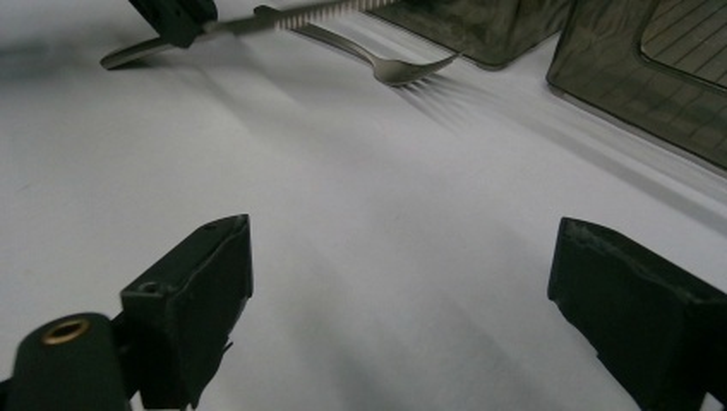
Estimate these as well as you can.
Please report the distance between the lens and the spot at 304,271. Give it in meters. From where the picture was taken, the spot at 304,271 is about 0.143 meters away.
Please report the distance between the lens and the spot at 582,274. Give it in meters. From where the picture was taken, the spot at 582,274 is about 0.084 meters away.
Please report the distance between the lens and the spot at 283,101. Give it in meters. From where the picture was taken, the spot at 283,101 is about 0.211 meters away.
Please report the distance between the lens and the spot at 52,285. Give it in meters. From where the picture was taken, the spot at 52,285 is about 0.149 meters away.
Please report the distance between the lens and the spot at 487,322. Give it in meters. From where the picture was taken, the spot at 487,322 is about 0.125 meters away.
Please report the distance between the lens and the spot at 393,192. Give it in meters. From where the picture was taken, the spot at 393,192 is about 0.163 meters away.
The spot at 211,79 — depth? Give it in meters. The spot at 211,79 lies at roughly 0.234 meters from the camera.
